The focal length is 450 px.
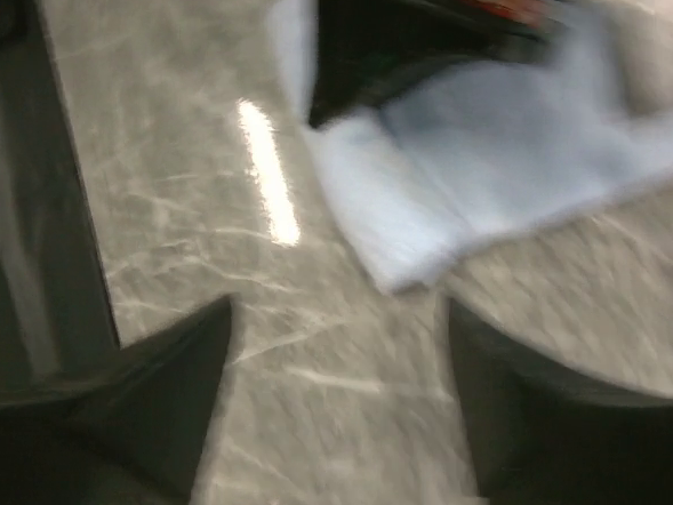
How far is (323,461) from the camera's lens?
272mm

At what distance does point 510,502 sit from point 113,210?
288 mm

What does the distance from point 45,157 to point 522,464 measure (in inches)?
13.27

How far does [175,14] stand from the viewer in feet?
0.97

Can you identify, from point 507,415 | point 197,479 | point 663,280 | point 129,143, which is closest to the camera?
point 507,415

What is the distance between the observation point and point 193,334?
0.379 ft

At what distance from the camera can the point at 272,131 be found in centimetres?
28.2

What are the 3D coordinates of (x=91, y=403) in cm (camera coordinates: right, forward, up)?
(-3.9, 7.3, -2.4)

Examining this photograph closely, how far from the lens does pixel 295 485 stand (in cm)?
27.4

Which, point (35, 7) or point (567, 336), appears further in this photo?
point (35, 7)

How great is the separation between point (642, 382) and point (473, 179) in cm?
14.9

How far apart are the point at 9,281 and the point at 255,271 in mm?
169

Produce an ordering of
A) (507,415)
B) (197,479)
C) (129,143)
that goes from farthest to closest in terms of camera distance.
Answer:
(129,143)
(197,479)
(507,415)

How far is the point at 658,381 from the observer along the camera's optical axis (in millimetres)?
243

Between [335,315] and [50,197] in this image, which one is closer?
[335,315]

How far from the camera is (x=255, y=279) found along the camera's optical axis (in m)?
0.28

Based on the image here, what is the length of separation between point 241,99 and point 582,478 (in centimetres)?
27.7

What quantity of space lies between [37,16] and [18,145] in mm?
90

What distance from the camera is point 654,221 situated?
246mm

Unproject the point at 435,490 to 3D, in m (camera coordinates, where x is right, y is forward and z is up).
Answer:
(0.058, 0.261, -0.140)

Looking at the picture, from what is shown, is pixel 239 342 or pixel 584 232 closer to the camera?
pixel 584 232

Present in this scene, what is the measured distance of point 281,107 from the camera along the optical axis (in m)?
0.28

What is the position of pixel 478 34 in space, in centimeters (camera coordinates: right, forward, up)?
(5.1, 15.8, 7.8)
